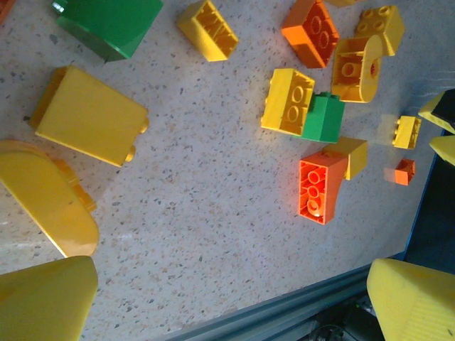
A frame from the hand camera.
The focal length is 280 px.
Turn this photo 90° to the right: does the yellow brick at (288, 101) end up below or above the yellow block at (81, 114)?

below

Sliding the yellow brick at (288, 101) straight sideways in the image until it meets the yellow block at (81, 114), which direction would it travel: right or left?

left

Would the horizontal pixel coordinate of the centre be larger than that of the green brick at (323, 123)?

no

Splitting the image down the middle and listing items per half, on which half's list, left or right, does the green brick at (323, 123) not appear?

left

